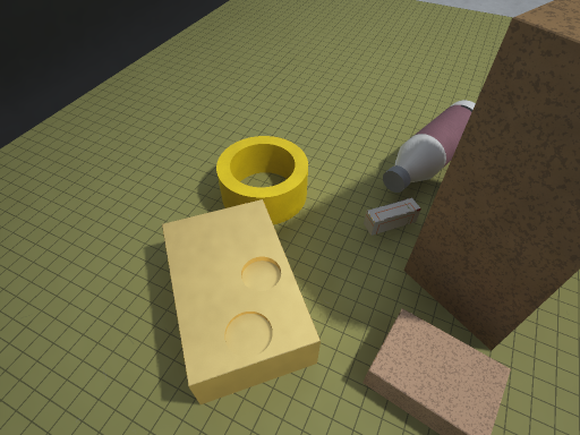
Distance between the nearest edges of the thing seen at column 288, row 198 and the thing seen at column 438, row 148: 9.1 cm
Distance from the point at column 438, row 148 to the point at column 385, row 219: 11.8 cm
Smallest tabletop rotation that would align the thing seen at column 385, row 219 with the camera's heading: 70°
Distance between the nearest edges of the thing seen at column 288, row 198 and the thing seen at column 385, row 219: 7.5 cm
